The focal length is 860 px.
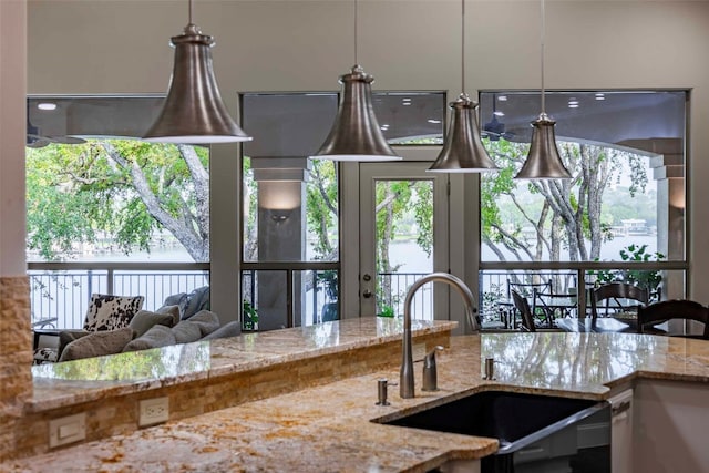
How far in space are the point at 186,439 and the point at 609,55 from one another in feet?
22.0

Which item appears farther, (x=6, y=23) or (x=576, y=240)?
(x=576, y=240)

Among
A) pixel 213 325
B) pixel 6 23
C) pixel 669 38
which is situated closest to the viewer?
pixel 6 23

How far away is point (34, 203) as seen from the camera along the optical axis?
326 inches

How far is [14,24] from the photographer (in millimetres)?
2219

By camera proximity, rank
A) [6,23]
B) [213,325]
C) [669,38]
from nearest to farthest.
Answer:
[6,23] < [213,325] < [669,38]

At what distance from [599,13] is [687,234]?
2227 mm

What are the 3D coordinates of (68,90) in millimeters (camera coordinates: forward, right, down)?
(8117, -2712, -1385)

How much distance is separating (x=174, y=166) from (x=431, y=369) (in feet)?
18.7

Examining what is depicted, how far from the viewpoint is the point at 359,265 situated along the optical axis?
814cm

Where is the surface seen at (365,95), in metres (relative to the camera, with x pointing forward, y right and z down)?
(3.00, 0.04, -0.49)

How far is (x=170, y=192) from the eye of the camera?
8242 millimetres

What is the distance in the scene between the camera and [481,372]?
3369 mm

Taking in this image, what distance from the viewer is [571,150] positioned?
26.6 ft

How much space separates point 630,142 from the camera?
319 inches

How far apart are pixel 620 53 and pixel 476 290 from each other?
102 inches

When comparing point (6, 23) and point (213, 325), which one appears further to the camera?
point (213, 325)

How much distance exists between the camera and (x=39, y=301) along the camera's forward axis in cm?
832

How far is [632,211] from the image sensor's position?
808 centimetres

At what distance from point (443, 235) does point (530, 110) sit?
1441 mm

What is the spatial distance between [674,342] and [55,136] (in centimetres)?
617

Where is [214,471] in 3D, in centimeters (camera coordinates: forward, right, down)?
(205, -33, 56)

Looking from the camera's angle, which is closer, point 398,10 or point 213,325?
point 213,325
